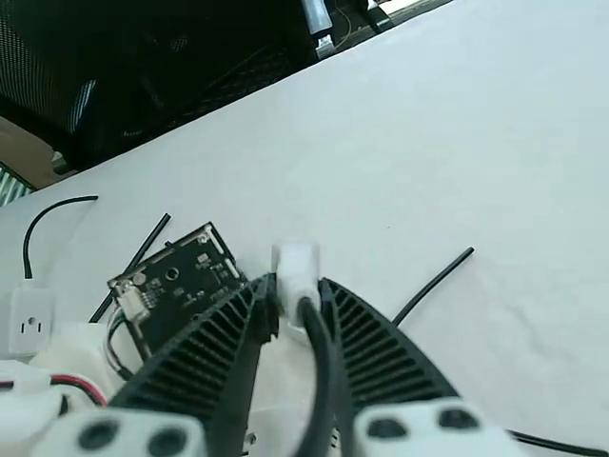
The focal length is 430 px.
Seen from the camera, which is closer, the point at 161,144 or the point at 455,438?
the point at 455,438

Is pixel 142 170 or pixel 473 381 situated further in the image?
pixel 142 170

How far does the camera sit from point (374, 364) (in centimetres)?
9.3

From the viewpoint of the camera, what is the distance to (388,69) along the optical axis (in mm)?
383

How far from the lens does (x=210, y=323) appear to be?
0.106m

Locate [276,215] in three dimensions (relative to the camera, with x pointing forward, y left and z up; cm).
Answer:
(32.4, 2.9, 1.0)

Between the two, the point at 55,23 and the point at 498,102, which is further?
the point at 55,23

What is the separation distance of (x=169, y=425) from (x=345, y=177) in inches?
10.44

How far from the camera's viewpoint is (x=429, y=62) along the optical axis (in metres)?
0.371

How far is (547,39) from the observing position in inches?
13.45

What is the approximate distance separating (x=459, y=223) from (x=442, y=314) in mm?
63

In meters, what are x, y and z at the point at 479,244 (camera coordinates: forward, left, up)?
(0.258, -0.098, -0.009)

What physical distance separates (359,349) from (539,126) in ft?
0.856

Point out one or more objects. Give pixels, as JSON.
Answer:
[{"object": "white plug", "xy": [295, 262]}]

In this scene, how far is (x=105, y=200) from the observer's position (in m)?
0.406

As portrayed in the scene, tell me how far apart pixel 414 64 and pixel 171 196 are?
0.792 ft

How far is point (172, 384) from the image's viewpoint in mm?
87

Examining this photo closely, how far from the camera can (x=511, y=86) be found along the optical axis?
324mm
